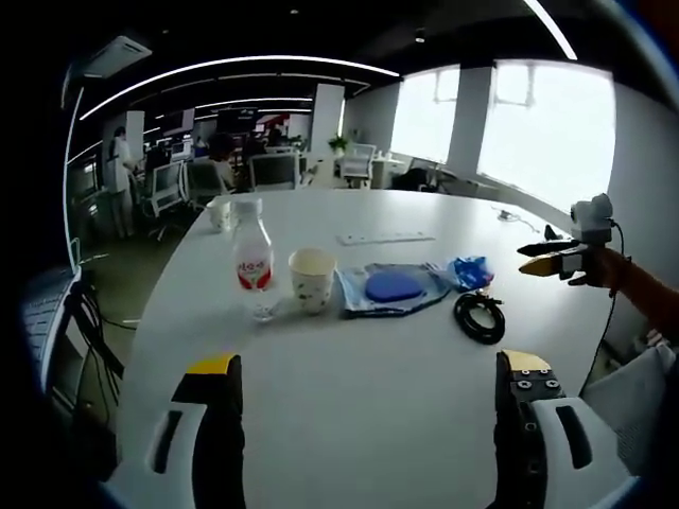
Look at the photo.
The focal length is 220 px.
What displacement of the paper cup at (312, 265), in camera-frame left/right, up/down and forward/back, would make it coincide with the bottle at (253, 251)? In cm, please.
5.3 to the left, 1.8 up, 9.5 back
Would a 4cm gap between the fingers be too small for the paper cup?
yep
